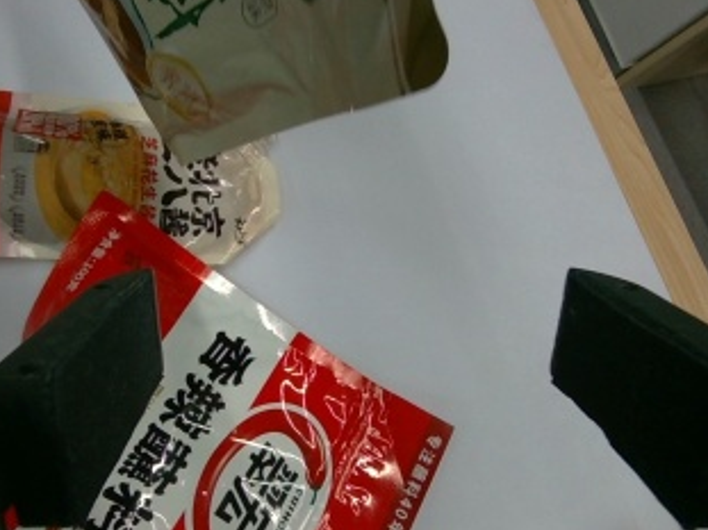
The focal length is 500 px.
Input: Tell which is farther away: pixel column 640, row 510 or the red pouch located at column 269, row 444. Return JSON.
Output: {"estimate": "pixel column 640, row 510"}
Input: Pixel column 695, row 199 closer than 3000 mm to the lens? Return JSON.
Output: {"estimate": true}
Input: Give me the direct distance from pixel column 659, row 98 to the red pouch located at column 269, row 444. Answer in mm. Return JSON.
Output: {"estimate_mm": 1718}
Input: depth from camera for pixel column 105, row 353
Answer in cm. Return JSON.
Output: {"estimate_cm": 7.3}
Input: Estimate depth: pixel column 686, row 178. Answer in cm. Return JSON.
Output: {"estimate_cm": 149.3}
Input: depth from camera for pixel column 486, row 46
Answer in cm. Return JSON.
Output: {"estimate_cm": 39.9}
